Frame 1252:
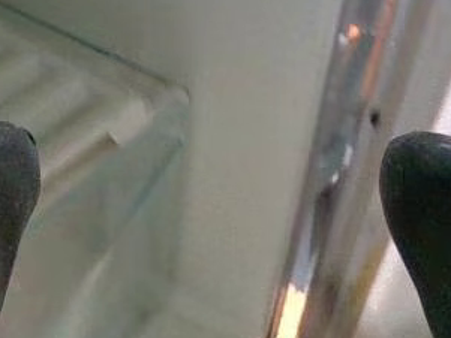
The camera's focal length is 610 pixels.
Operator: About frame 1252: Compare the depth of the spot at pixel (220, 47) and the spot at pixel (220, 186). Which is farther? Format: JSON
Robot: {"value": "spot at pixel (220, 186)"}
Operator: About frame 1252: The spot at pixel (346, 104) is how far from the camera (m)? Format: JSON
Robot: {"value_m": 0.342}
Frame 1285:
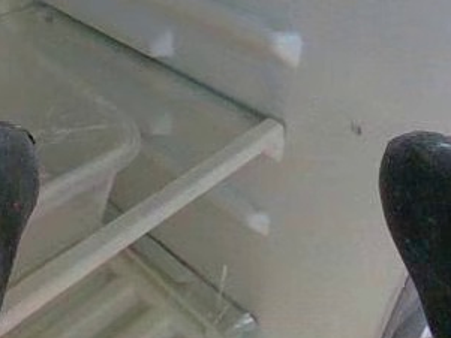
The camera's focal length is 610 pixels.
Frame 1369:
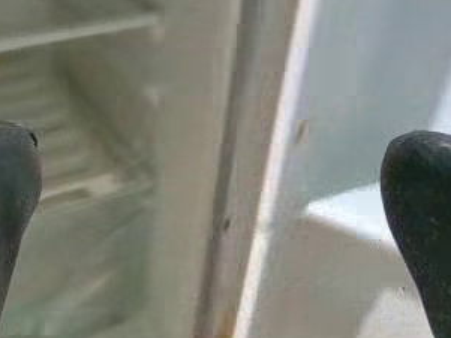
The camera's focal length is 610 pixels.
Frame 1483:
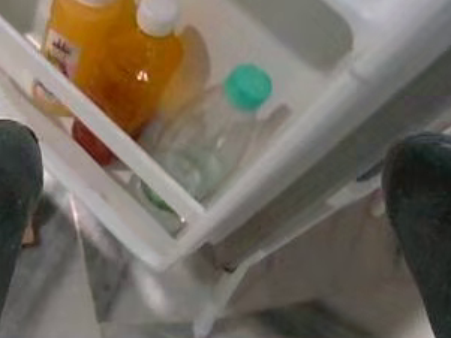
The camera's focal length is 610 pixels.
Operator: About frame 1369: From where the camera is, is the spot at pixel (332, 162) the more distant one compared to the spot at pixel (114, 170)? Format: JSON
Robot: {"value": false}
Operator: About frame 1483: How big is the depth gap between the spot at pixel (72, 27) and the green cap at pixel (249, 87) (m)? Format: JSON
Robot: {"value_m": 0.078}
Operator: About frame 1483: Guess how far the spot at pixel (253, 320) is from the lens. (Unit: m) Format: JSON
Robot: {"value_m": 0.899}
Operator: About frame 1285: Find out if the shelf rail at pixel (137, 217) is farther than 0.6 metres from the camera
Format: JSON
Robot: {"value": false}
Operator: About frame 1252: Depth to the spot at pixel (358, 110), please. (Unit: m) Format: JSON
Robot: {"value_m": 0.338}
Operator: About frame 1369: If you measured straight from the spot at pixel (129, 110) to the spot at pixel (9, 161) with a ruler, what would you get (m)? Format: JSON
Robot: {"value_m": 0.588}
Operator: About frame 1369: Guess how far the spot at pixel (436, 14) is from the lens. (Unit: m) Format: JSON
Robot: {"value_m": 0.363}
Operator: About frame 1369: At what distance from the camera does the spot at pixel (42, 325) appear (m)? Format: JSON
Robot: {"value_m": 0.688}
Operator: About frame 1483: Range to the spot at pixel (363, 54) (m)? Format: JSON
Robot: {"value_m": 0.288}
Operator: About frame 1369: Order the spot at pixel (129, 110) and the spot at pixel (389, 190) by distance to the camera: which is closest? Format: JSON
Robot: {"value": "spot at pixel (389, 190)"}
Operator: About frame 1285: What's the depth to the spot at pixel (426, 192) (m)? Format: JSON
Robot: {"value_m": 0.091}
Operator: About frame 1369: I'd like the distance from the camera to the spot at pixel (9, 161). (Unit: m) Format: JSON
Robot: {"value_m": 0.085}
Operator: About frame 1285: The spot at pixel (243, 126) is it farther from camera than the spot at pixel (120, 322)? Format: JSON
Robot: {"value": false}
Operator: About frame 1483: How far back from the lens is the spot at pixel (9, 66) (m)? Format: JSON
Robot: {"value_m": 0.516}
